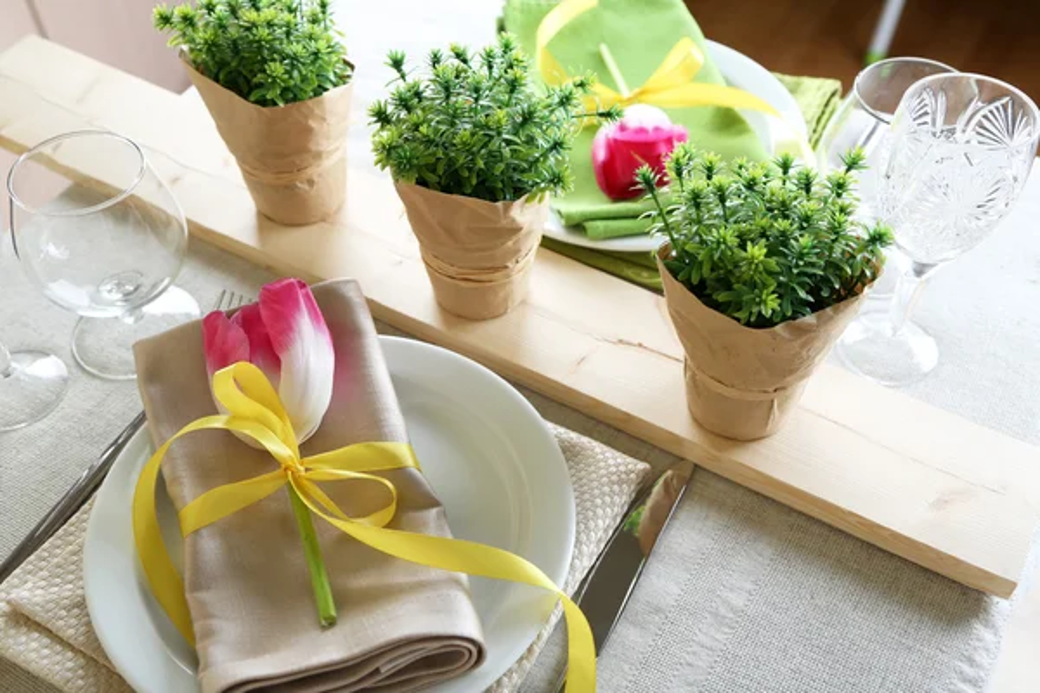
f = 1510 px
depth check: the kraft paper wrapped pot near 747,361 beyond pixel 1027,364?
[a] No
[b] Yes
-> [a]
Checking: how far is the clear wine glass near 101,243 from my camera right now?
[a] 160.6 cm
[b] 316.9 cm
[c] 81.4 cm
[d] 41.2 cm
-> [c]
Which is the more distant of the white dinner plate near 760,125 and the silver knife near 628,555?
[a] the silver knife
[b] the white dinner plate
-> [b]
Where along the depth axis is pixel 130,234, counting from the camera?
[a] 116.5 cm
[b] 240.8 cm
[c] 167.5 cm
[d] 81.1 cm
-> [d]
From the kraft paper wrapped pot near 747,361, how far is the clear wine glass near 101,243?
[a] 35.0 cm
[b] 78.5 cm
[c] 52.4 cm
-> [a]
